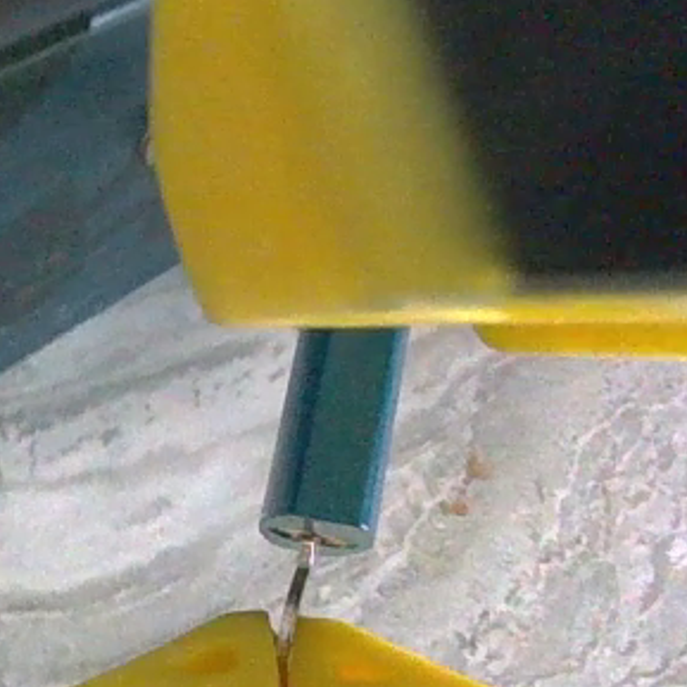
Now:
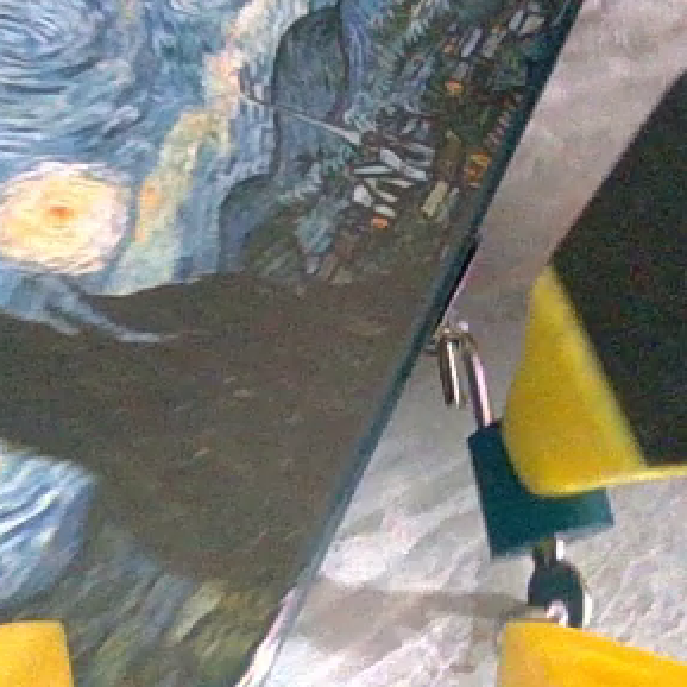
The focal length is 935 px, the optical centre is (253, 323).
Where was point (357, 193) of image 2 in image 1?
moved
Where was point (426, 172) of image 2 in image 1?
moved
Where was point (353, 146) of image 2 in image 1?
moved
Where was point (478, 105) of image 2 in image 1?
moved
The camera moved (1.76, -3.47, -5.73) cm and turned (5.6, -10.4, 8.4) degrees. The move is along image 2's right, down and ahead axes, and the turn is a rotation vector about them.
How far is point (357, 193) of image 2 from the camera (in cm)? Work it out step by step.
Match in image 1: it moved, so can't triangulate
Depth by eye ≈ 15.6 cm
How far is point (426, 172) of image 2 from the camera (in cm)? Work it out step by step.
Match in image 1: it moved, so can't triangulate
Depth by eye ≈ 16.0 cm
